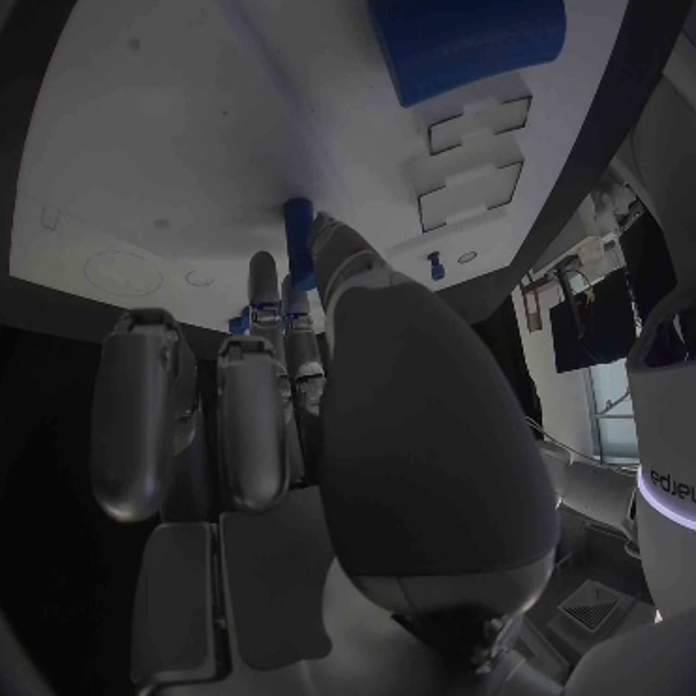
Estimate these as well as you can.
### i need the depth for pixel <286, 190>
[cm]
11.3 cm

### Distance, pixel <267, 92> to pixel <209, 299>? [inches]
7.1 in

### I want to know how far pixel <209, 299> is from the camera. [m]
0.214 m

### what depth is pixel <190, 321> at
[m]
0.249 m

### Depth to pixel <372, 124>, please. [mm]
103 mm

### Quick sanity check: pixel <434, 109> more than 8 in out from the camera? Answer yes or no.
no

